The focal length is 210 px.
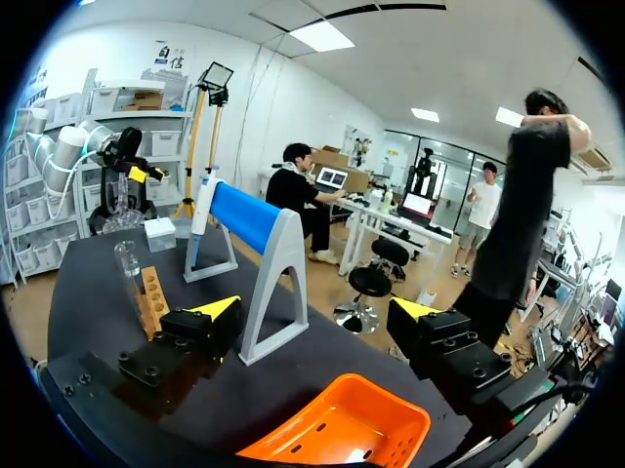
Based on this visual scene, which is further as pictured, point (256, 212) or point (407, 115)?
point (407, 115)

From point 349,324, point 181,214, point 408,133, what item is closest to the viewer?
point 349,324

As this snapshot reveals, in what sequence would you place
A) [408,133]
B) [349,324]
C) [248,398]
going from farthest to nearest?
[408,133] → [349,324] → [248,398]

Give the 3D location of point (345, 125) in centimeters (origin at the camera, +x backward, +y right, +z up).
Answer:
(-401.8, 61.7, 220.2)

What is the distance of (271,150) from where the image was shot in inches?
114.54

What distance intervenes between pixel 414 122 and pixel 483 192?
3.414 m

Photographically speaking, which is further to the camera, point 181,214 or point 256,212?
point 181,214

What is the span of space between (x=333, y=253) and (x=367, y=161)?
372.9 centimetres

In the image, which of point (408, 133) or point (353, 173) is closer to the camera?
point (353, 173)

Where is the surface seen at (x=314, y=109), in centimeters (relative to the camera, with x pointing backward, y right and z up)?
(-322.8, -2.7, 209.2)

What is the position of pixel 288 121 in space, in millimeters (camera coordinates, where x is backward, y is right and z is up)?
(-2920, -438, 1674)

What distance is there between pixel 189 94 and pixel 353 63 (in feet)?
7.514

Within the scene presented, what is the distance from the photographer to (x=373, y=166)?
5575 mm

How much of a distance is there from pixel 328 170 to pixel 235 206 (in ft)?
6.713

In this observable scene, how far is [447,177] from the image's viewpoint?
181.11 inches

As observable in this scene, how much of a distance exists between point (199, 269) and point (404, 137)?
6.092 m

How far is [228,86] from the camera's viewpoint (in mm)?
1957

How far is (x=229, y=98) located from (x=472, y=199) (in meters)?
3.489

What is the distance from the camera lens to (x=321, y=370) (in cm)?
30.8

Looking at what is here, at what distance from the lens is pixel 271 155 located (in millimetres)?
2949

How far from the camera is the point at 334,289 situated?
1.829 meters

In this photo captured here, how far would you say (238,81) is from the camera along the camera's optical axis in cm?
202.2

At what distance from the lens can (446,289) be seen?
211.7 cm
